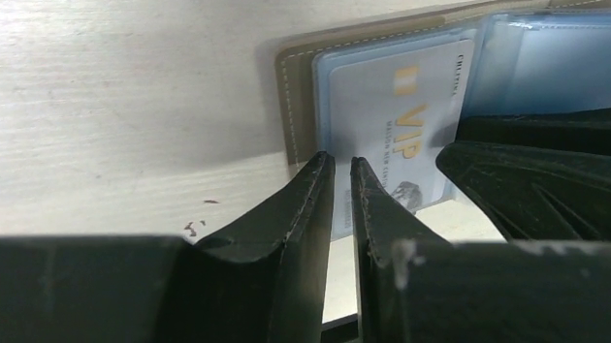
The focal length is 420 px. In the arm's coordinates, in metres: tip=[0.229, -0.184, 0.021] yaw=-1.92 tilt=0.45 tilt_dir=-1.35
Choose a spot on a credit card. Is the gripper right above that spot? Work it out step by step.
Credit card: pixel (393, 95)
Spot straight below the gripper: (327, 137)
Gap right in the image ≈ 0.021 m
Gap up in the image ≈ 0.021 m
Image right, in the arm's axes = (cos(yaw), sin(yaw)) = (cos(-1.92), sin(-1.92)) = (-0.342, -0.940)
Image up, in the arm's axes = (-sin(yaw), cos(yaw)) = (0.940, -0.342)
Move = gap right × image right + gap up × image up = 0.021 × (-0.342, -0.940) + 0.021 × (0.940, -0.342) = (0.013, -0.027) m
New position = tip + move = (0.229, -0.184) + (0.013, -0.027) = (0.242, -0.211) m
Length of the move = √(0.013² + (-0.027)²) = 0.030 m
Lined up (within 0.02 m)? 0.030 ≥ 0.02, so no
